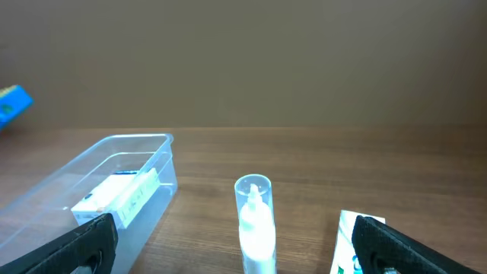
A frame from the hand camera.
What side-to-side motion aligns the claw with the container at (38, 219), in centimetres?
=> Maybe 25.3 cm left.
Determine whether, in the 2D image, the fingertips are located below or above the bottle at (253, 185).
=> In the 2D image, the fingertips are below the bottle at (253, 185).
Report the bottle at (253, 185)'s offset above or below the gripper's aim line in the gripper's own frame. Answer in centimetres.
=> Move the gripper 4.5 cm down.
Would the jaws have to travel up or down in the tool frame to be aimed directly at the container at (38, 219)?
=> Move the gripper down.
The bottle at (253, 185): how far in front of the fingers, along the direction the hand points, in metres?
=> 0.090 m ahead.
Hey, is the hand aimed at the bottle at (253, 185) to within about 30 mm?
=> No
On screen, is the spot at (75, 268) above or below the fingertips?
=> In the picture, the spot at (75, 268) is below the fingertips.
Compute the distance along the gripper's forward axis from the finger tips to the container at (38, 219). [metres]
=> 0.160 m ahead.
